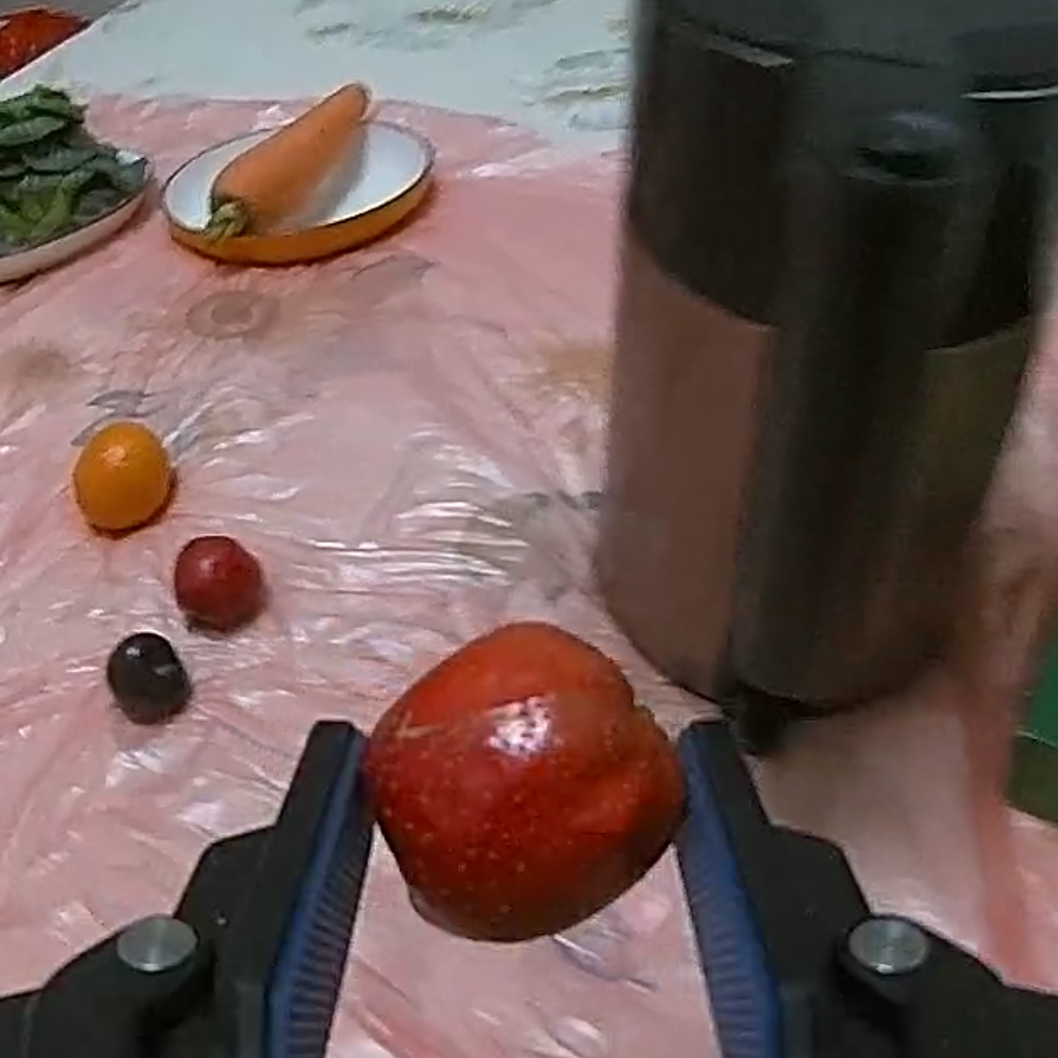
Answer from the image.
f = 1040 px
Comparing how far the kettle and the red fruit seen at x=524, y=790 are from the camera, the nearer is the red fruit.
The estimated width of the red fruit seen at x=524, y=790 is 2.9 centimetres.
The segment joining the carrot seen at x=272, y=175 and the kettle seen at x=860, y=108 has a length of 46.2 centimetres.
